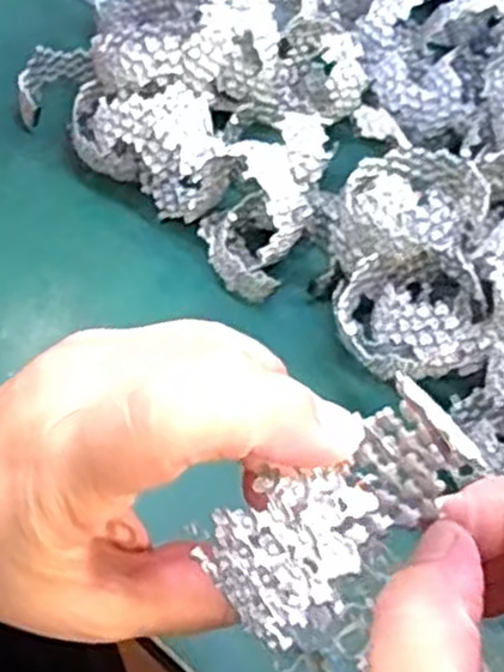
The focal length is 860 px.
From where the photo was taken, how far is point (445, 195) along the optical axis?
425 millimetres

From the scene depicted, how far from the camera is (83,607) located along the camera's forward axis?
207 millimetres

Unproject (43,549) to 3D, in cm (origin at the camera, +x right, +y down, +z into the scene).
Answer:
(-4.6, 4.7, 18.8)

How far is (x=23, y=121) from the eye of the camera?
47.9 cm

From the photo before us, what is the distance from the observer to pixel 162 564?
21.3 cm

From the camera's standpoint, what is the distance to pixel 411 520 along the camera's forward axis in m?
0.224

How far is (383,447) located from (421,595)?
0.039 meters

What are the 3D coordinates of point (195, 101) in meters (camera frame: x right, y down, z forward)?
(-0.030, -0.124, 0.446)

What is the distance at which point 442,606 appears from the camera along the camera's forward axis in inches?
7.70

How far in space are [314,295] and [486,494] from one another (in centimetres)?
23.2

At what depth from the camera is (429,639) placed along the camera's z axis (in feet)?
0.631

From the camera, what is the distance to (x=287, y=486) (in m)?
0.174

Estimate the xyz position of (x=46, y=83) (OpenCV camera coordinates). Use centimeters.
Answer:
(-12.3, -15.0, 49.2)

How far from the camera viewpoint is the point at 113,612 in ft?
0.687
